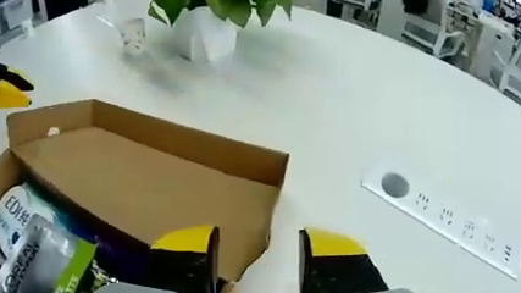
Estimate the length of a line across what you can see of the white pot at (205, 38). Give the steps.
True size ≈ 13.9 cm
Edges: (173, 34), (236, 34)
Size in the image = 236 - 173 = 63 px
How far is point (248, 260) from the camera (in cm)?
15.1
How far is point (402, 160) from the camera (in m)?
0.329
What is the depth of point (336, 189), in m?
0.291
